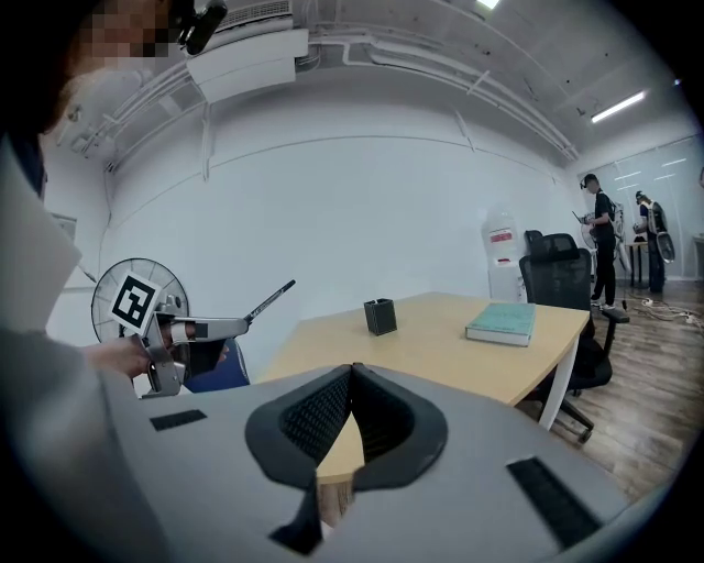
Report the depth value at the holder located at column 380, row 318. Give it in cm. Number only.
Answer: 57.8
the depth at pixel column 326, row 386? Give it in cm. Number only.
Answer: 8.1
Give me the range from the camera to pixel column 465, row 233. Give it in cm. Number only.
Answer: 123.6
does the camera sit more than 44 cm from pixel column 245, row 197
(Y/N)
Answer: Y
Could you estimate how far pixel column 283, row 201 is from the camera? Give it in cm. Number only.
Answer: 105.8
